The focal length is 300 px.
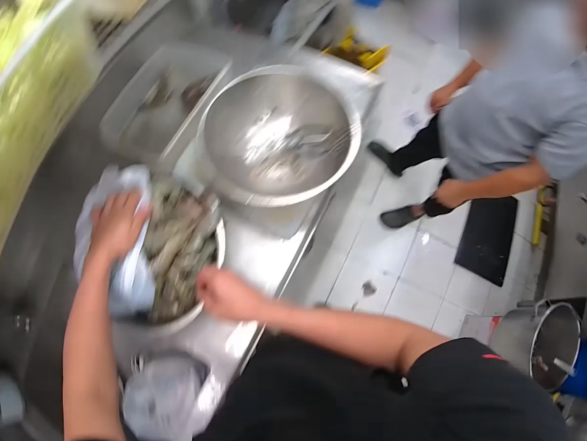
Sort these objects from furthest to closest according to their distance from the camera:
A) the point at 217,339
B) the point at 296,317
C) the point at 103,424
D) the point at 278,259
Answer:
the point at 278,259
the point at 217,339
the point at 296,317
the point at 103,424

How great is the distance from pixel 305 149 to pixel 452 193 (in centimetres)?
49.1

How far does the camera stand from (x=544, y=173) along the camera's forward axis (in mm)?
527

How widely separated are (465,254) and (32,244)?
6.421 feet

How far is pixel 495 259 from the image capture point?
1549 millimetres

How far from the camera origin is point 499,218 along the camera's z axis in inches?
61.63

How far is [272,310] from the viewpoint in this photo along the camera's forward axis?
44.2cm

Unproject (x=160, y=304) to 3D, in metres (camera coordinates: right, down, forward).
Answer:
(-0.252, 0.160, 0.523)

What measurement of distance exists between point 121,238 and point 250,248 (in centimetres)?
31.7

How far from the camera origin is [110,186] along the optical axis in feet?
1.746

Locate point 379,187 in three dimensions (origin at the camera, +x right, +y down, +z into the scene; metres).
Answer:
(0.471, -0.180, 1.610)

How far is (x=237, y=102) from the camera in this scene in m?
0.644

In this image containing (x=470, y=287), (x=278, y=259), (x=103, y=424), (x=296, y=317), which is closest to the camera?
(x=103, y=424)

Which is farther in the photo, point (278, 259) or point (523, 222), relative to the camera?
point (523, 222)

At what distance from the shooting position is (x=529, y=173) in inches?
22.66

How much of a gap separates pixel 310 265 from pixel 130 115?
3.386 ft

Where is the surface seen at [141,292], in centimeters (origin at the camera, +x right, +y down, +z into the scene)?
(-27.4, 12.9, 48.6)

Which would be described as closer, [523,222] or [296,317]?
[296,317]

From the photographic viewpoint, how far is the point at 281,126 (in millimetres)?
741

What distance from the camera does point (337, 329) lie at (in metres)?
0.424

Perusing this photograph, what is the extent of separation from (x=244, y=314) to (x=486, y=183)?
71.9cm

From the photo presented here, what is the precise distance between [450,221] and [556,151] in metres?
1.167
